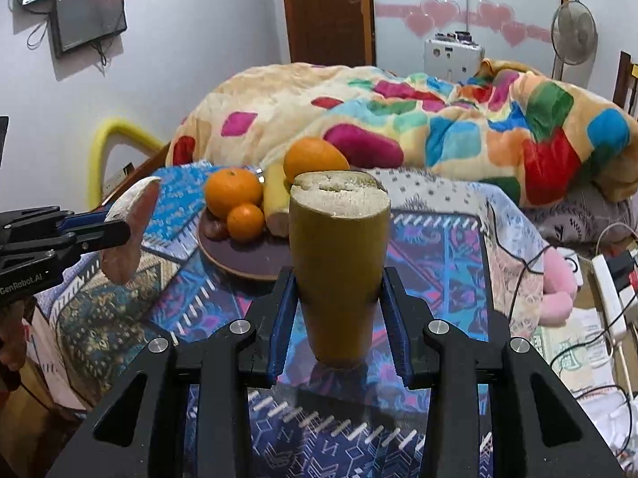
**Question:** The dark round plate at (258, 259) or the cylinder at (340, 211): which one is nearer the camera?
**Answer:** the cylinder

